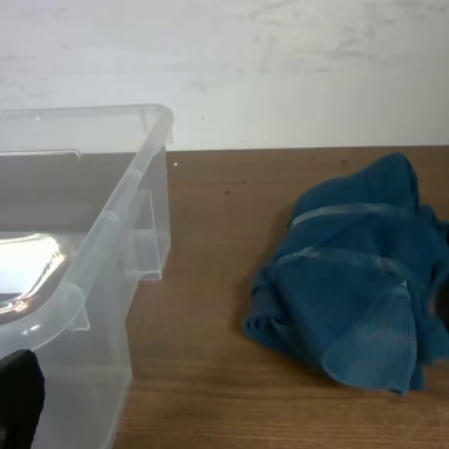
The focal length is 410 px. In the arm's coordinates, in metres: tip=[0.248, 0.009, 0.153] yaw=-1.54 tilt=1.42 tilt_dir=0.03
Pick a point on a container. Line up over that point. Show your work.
Container: pixel (5, 226)
Where the gripper would land: below the image
Gap right in the image ≈ -0.259 m
Gap up in the image ≈ 0.308 m
Image right, in the arm's axes = (cos(yaw), sin(yaw)) = (cos(-1.54), sin(-1.54)) = (0.031, -1.000)
Image up, in the arm's axes = (-sin(yaw), cos(yaw)) = (1.000, 0.031)
Move = gap right × image right + gap up × image up = -0.259 × (0.031, -1.000) + 0.308 × (1.000, 0.031) = (0.300, 0.269) m
Goal = tip + move = (0.248, 0.009) + (0.300, 0.269) = (0.548, 0.278) m
Distance to move = √(0.300² + 0.269²) = 0.403 m
Lined up before moving (within 0.02 m)? 0.403 ≥ 0.02, so no
